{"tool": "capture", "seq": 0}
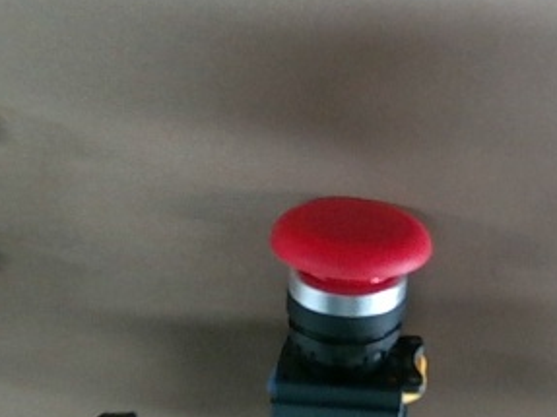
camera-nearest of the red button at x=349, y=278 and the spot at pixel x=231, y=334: the red button at x=349, y=278
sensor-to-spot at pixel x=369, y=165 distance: 20 cm
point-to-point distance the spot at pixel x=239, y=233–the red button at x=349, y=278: 5 cm
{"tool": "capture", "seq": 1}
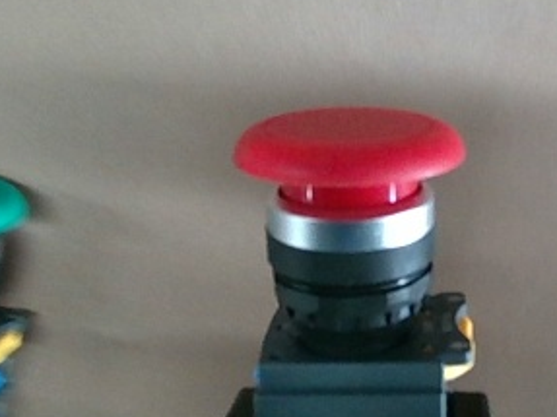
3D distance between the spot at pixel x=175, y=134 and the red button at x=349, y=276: 10 cm
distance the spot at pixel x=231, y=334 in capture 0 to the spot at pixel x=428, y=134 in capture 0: 8 cm
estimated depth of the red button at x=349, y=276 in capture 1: 12 cm
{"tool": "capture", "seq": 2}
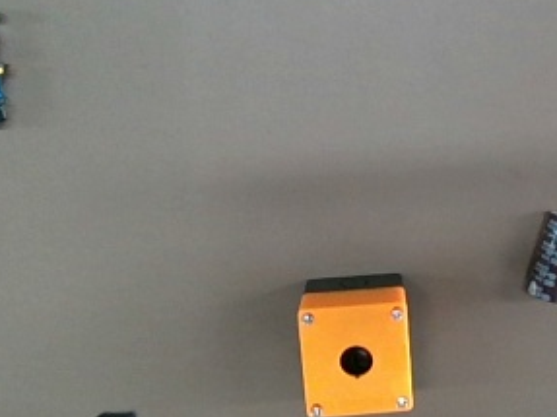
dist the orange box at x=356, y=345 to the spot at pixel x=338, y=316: 2 cm
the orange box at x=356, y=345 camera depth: 50 cm
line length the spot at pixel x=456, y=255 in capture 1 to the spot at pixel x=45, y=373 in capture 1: 12 cm
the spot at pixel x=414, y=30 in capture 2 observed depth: 51 cm
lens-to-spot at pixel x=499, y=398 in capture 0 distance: 21 cm
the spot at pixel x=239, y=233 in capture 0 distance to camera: 21 cm
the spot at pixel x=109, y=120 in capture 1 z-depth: 22 cm
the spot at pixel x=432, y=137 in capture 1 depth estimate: 13 cm
